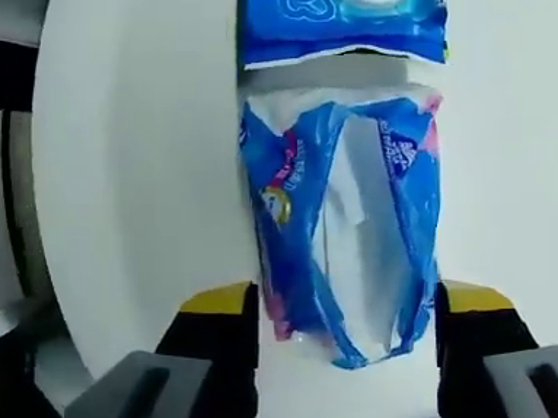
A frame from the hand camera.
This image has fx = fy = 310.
What's the z-distance of pixel (510,217) from the camera (centimeters)? Answer in JSON. Answer: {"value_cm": 16.2}
does the camera sit more than 30 centimeters from pixel (490,174)
Answer in JSON. Answer: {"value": false}
How much distance separates the camera from pixel (493,369) (centimeters)? Answer in JSON. Answer: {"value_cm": 5.1}
